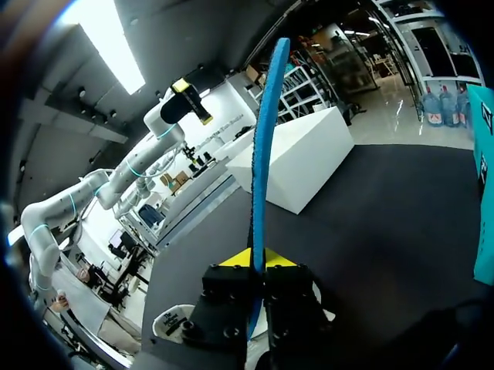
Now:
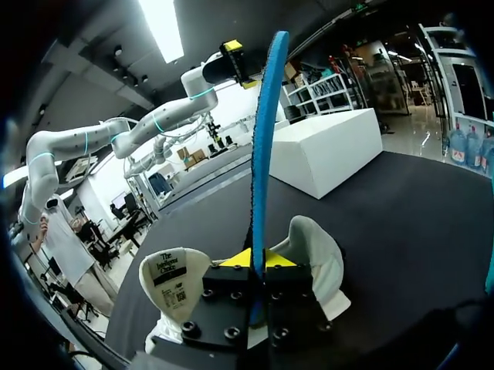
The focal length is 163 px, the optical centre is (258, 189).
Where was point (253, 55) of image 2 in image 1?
[213, 66]
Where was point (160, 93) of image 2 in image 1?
[131, 124]
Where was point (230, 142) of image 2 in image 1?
[209, 158]
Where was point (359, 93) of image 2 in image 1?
[324, 80]
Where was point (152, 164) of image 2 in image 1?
[139, 199]
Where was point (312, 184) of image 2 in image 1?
[287, 202]
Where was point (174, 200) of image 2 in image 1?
[168, 232]
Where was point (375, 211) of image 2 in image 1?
[353, 217]
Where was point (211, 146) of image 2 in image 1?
[191, 165]
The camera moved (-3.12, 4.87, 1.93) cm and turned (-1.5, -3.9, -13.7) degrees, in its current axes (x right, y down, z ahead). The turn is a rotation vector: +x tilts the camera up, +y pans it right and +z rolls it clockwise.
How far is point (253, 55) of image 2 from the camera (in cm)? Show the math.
Same point in image 1: (213, 66)
Lens distortion: too large to triangulate
Depth: about 374.2 cm
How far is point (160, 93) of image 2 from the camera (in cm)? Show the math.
Same point in image 1: (131, 124)
Lens distortion: too large to triangulate
Depth: about 353.2 cm
